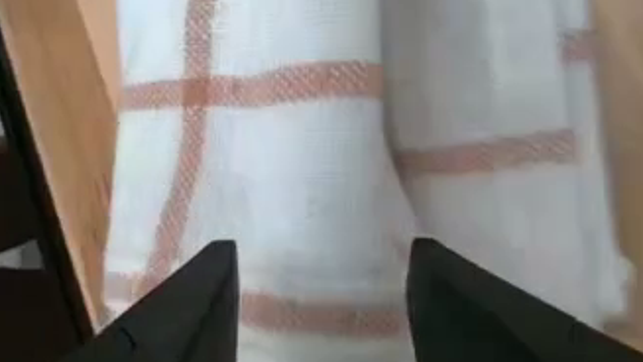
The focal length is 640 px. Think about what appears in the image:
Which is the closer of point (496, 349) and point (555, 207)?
point (496, 349)

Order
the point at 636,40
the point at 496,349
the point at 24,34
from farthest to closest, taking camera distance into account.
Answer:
the point at 24,34, the point at 636,40, the point at 496,349

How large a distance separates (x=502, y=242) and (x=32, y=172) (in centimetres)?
18.9

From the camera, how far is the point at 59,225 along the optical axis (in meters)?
0.24

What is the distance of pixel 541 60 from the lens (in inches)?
5.27

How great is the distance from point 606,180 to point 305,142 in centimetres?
6.0

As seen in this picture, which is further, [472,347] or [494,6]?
[494,6]

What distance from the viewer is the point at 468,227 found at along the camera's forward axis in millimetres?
146

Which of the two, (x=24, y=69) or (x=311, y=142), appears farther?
(x=24, y=69)

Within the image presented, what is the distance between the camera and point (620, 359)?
0.225 feet

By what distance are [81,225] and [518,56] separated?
167 millimetres

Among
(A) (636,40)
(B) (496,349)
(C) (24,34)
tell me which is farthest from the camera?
(C) (24,34)

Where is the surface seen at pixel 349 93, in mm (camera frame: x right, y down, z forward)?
(5, -18, 130)

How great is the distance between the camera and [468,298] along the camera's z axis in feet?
0.27

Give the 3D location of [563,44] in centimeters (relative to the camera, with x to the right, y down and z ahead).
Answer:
(4.8, -2.8, 13.1)

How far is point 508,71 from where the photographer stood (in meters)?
0.14

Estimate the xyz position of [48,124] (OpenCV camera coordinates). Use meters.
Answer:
(-0.106, -0.022, 0.238)

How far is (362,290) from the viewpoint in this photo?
130 millimetres

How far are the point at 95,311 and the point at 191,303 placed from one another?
171 mm

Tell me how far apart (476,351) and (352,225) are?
52 mm

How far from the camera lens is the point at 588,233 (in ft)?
0.43

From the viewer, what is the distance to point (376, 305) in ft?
0.43

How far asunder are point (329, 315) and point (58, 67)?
0.521ft
